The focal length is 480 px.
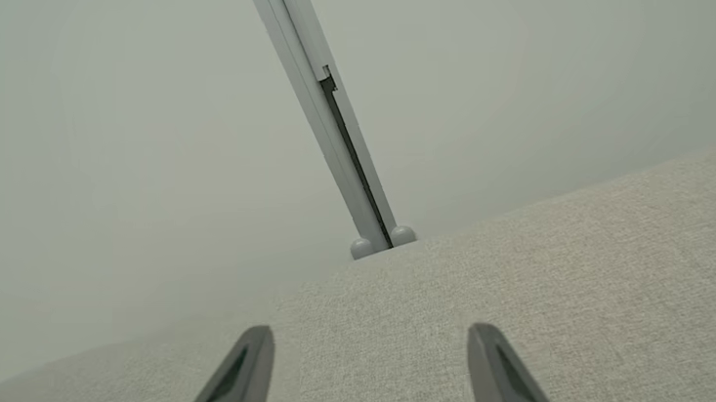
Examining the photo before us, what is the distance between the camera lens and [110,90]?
2.444 feet

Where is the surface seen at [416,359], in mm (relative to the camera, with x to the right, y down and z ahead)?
(36, 95, 280)

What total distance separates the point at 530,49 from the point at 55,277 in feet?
2.883

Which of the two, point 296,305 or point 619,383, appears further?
point 296,305

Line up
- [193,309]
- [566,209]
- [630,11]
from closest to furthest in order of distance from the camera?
1. [566,209]
2. [630,11]
3. [193,309]

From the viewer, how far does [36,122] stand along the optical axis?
77.0 centimetres

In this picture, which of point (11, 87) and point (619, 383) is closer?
point (619, 383)

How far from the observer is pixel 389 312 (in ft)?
1.119

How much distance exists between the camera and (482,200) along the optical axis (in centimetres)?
76.3

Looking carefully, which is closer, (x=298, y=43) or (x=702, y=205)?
(x=702, y=205)

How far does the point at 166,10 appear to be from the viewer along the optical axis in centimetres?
70.1

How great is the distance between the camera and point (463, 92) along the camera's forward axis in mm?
705

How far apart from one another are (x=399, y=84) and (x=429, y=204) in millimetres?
185

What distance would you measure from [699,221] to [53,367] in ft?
2.059

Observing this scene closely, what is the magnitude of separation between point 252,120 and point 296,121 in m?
0.065

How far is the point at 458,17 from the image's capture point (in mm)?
672

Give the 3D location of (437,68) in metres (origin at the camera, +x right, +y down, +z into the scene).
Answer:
(0.107, -0.175, 0.698)

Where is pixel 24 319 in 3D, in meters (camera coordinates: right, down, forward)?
(-0.660, 0.231, 0.923)

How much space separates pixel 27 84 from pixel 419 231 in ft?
2.060

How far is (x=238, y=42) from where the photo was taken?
2.323ft

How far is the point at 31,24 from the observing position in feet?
2.355

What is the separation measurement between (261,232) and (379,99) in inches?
11.38

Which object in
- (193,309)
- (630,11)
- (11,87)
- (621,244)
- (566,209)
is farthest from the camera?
(193,309)
